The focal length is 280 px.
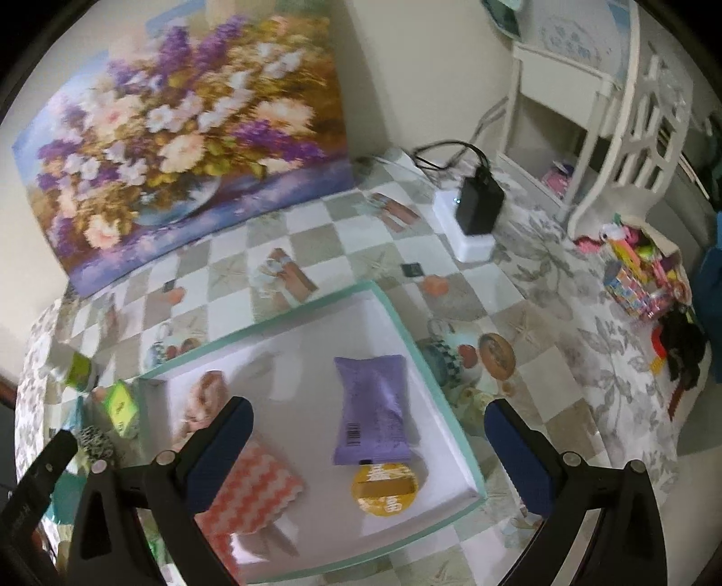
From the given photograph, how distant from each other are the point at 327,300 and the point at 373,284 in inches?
1.92

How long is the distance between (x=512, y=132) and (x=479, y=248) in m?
0.418

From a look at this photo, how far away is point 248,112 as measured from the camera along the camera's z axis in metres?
0.280

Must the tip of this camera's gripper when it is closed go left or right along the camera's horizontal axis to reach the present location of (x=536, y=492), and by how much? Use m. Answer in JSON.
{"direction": "right", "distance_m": 0.050}

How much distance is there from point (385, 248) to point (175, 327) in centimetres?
29.0

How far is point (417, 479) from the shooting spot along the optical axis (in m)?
0.206

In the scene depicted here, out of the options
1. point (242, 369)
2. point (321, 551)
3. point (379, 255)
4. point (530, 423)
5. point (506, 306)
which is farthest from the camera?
point (379, 255)

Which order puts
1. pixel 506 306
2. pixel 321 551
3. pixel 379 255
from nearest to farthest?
pixel 321 551, pixel 506 306, pixel 379 255

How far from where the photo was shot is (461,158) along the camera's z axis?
1.525ft

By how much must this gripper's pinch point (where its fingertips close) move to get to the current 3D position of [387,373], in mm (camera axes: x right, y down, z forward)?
(18, 13, 111)

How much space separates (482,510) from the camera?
18.8 cm

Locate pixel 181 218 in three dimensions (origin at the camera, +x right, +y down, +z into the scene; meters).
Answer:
(-0.293, -0.157, 0.349)

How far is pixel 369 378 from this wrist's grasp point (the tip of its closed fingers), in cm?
10.7

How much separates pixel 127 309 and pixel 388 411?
1.377ft

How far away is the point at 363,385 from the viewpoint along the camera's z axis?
231 millimetres

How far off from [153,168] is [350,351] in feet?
1.294

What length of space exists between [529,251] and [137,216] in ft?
1.989

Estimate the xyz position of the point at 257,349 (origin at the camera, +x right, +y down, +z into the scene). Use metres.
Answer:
(-0.113, 0.034, 0.274)

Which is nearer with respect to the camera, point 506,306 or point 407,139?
point 506,306

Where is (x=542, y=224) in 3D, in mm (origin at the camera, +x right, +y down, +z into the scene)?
(288, -153, 368)

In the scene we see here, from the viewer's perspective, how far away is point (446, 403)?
0.212 metres

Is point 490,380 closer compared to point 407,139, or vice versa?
point 490,380

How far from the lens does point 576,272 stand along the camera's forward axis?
1.042 feet

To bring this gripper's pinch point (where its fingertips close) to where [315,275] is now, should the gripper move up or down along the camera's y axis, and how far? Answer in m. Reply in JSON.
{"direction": "up", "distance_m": 0.086}

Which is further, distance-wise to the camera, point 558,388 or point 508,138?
point 508,138

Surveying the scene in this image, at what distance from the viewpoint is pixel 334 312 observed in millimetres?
290

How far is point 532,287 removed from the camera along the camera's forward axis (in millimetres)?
306
